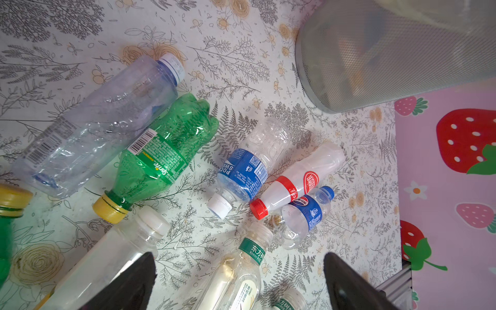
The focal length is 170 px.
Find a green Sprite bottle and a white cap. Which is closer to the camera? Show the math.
Green Sprite bottle: pixel (161, 153), depth: about 18.3 cm
White cap: pixel (219, 206), depth: about 23.1 cm
Compare the depths: 18.3 < 23.1
Closer: green Sprite bottle
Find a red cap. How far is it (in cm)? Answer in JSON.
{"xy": [259, 209], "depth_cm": 28.5}
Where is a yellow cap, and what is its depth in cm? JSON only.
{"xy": [107, 209], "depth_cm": 17.3}
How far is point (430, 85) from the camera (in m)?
0.263
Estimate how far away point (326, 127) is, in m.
0.419
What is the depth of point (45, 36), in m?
0.188
